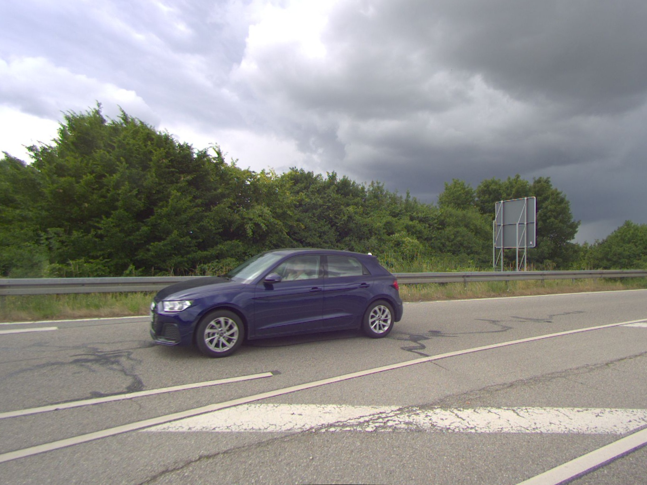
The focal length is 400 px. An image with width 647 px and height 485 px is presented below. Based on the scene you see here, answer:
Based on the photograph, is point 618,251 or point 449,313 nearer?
point 449,313

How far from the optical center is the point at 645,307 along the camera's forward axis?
983 centimetres

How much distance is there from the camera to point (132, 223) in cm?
1396

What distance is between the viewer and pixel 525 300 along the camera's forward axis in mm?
10951

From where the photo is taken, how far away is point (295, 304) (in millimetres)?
5774

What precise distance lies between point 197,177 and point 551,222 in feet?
85.6

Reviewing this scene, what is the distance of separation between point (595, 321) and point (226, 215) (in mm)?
13858

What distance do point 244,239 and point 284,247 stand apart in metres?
2.04

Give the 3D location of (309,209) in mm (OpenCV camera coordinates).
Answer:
(-748, -1794, 22455)

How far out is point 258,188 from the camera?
63.4ft

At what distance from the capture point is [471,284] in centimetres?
1302

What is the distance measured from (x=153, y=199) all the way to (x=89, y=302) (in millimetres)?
8625

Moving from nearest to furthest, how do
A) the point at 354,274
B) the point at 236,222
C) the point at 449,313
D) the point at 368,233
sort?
1. the point at 354,274
2. the point at 449,313
3. the point at 236,222
4. the point at 368,233

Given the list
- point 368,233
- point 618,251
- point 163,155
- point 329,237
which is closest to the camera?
point 163,155

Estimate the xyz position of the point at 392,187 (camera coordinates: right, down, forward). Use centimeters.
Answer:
(498, -375, 2820)

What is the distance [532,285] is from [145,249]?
1478 centimetres

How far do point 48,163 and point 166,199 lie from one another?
3.81m

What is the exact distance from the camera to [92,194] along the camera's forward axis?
13626mm

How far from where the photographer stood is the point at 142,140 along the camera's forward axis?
1606 centimetres

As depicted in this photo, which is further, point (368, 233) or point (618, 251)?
point (618, 251)

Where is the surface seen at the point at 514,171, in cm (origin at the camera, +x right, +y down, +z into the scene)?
(1628, -585, 3314)

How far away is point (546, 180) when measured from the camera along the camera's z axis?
32.1m

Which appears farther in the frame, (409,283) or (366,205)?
(366,205)
